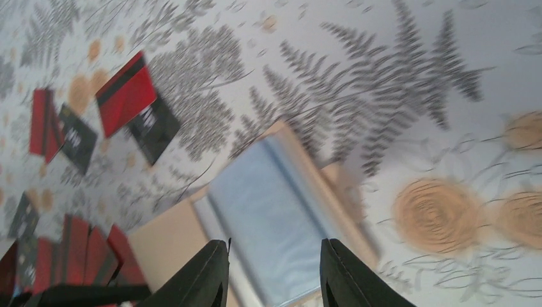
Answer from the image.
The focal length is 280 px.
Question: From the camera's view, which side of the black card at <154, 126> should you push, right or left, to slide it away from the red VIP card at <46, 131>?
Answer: left

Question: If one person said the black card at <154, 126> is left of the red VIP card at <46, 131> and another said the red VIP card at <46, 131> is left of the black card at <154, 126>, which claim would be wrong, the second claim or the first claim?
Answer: the first claim

